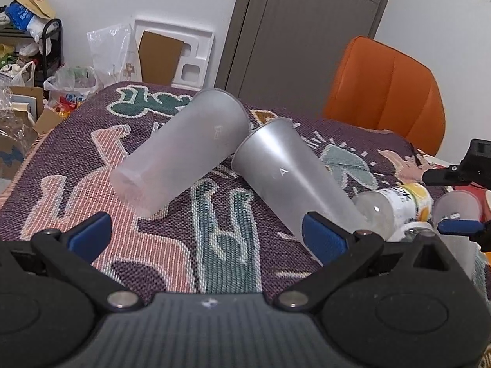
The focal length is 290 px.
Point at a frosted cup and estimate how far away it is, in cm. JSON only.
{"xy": [210, 128], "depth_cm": 28.9}
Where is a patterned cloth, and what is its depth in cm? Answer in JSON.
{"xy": [216, 239], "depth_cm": 25.4}
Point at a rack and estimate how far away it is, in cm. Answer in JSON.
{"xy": [49, 64], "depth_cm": 143.9}
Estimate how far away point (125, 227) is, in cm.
24.3
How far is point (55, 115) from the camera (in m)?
1.098
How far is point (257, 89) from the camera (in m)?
1.686
